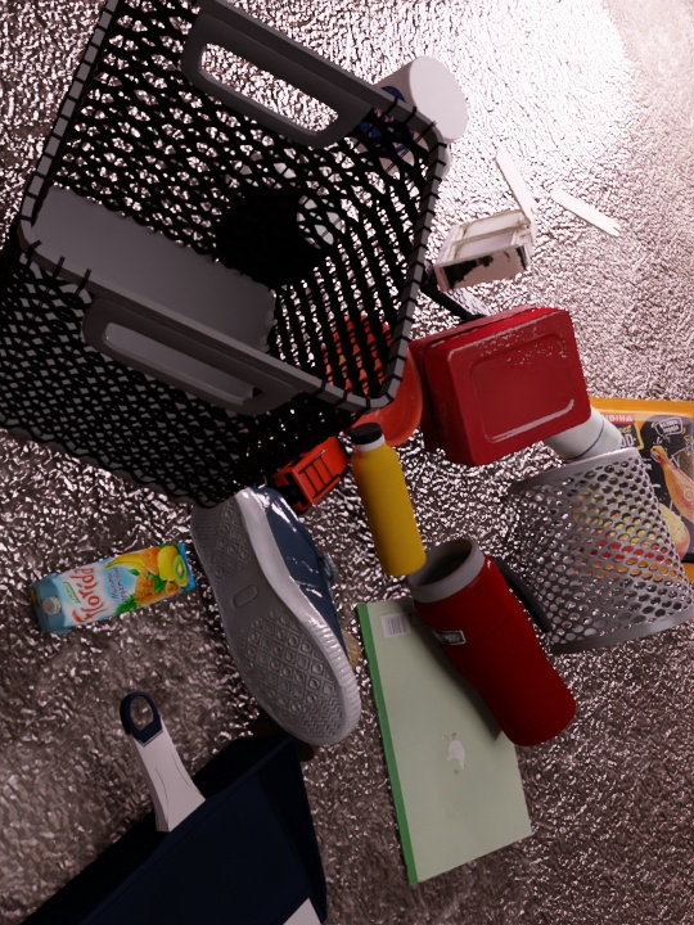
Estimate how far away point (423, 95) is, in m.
1.184
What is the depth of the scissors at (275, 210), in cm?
112.8
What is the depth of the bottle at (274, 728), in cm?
97.5
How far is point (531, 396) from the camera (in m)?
1.247
